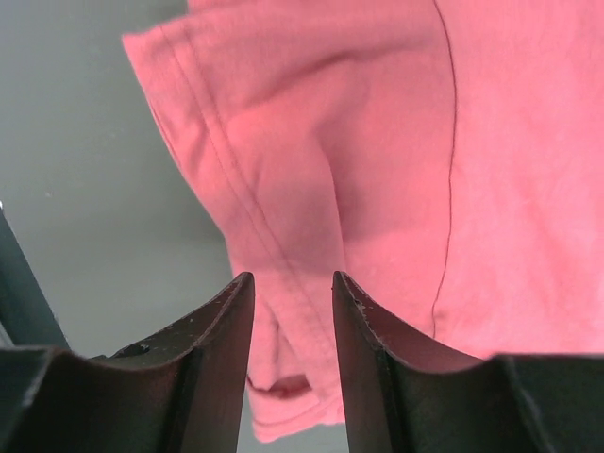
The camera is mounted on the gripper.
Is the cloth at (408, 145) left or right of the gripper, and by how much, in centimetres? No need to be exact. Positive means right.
5
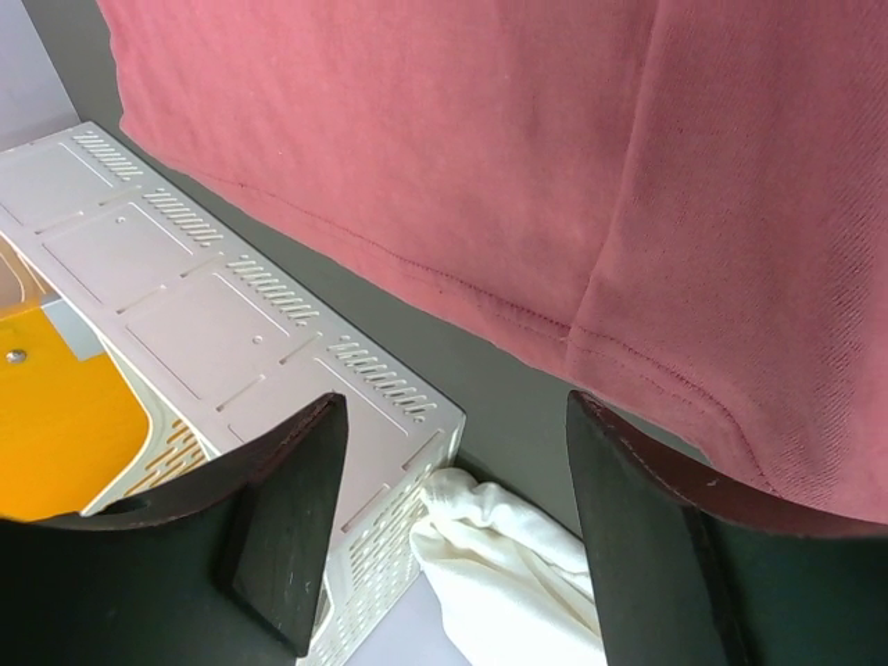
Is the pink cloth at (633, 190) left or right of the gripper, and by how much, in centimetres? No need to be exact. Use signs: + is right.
4
